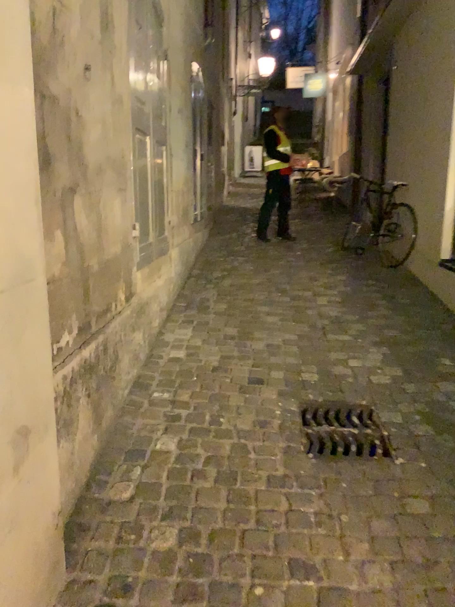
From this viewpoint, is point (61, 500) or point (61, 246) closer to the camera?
point (61, 500)

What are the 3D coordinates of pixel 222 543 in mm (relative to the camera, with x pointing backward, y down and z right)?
(-1663, 813, -12)

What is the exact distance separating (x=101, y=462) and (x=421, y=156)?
151 inches

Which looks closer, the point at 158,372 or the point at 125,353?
the point at 125,353

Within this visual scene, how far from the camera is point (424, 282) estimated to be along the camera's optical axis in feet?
14.6

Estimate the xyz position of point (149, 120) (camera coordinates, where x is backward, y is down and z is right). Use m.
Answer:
(-3.06, -1.07, -0.47)

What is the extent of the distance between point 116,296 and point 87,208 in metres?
0.56

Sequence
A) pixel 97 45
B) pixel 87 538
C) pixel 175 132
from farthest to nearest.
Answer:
pixel 175 132 → pixel 97 45 → pixel 87 538

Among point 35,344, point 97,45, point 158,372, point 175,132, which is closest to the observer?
point 35,344

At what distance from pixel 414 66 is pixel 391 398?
3539 mm

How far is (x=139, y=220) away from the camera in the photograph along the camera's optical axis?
2.88 metres

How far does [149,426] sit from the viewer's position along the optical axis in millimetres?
2301

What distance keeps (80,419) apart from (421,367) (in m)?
2.00

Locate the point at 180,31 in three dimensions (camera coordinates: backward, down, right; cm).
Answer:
(-448, -237, -41)

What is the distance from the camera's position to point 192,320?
3.69 m

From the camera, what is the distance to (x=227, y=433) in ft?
7.51

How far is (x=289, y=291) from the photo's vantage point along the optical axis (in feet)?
14.7

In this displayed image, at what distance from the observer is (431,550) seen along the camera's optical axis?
5.37 feet

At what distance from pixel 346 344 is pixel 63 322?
2.11 m

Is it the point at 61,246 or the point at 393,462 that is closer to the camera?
the point at 61,246

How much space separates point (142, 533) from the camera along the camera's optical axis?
1691 millimetres

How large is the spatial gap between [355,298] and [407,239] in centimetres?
110

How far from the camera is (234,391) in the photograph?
2.69 m
